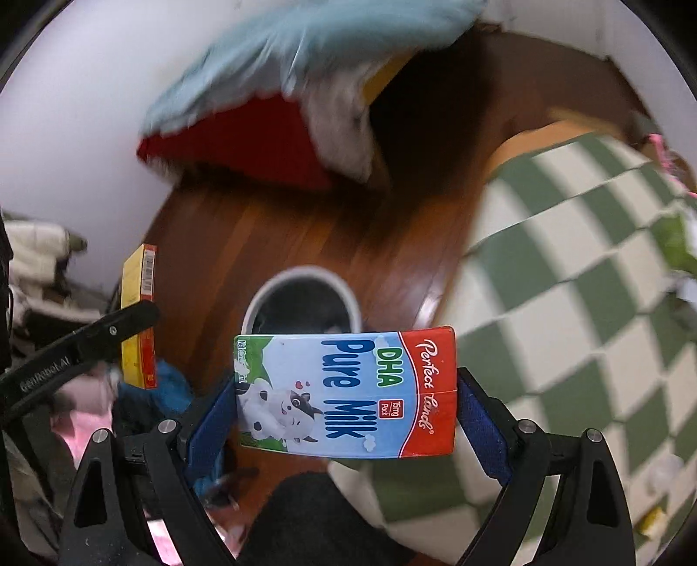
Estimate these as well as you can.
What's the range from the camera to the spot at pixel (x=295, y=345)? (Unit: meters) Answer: 0.098m.
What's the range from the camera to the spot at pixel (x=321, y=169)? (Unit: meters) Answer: 0.714m.
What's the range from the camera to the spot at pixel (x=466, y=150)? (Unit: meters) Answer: 0.770m.
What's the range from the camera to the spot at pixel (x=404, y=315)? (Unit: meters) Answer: 0.682m.
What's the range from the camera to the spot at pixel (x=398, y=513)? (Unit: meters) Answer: 0.176m.
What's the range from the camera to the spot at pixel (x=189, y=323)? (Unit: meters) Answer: 0.998m.
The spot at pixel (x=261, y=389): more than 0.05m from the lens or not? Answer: Yes.
